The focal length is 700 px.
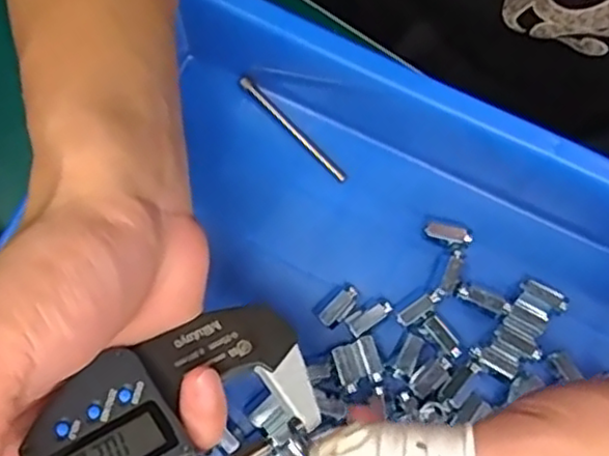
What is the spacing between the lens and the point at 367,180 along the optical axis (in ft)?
1.13

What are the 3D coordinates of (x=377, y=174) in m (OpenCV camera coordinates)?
(0.035, -0.026, 0.344)

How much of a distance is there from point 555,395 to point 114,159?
142mm

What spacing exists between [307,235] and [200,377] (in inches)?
5.75

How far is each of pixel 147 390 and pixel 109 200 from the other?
0.06m

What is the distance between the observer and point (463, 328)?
33.3 centimetres

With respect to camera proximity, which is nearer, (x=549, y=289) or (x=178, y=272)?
(x=178, y=272)

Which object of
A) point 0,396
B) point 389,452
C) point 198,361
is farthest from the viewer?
point 198,361

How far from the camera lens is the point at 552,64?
0.47 metres

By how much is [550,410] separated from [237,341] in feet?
0.31

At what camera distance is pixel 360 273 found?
337 millimetres

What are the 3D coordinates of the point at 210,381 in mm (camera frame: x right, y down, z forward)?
(-28, 45, 204)

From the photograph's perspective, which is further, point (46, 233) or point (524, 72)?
point (524, 72)

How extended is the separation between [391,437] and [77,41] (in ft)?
0.50

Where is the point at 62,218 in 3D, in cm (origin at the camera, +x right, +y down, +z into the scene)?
(-6.3, -0.3, 17.9)

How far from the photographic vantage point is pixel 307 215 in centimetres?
34.1

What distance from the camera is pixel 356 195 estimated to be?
343 millimetres

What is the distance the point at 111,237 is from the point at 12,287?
0.03 meters

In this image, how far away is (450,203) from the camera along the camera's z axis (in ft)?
1.12

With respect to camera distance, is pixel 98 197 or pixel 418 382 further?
pixel 418 382

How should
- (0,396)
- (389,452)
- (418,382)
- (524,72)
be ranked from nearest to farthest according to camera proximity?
1. (0,396)
2. (389,452)
3. (418,382)
4. (524,72)

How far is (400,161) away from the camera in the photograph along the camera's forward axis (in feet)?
1.13

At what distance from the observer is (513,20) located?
0.36m
